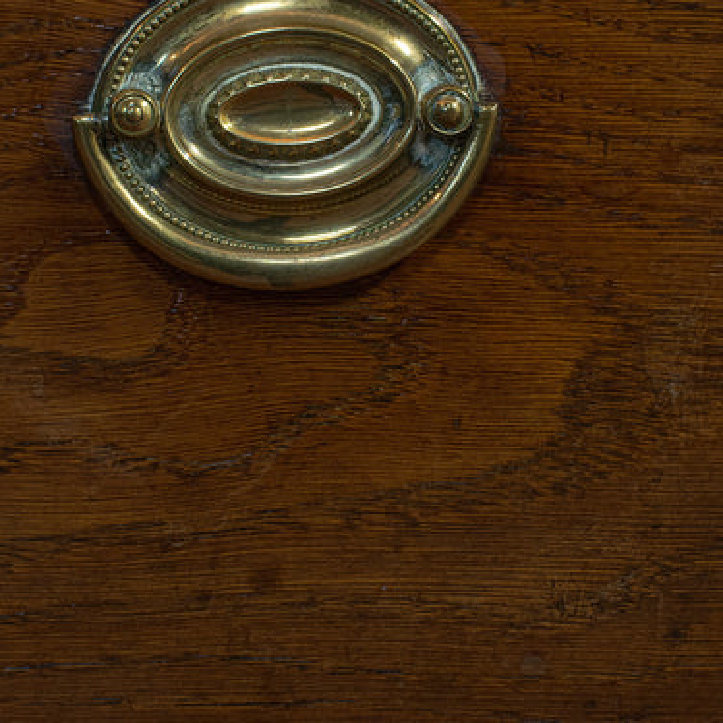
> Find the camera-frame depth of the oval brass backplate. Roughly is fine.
Approximately 39 cm.
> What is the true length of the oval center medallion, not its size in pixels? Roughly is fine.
Roughly 3 cm.
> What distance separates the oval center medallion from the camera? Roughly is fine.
That's 39 cm.
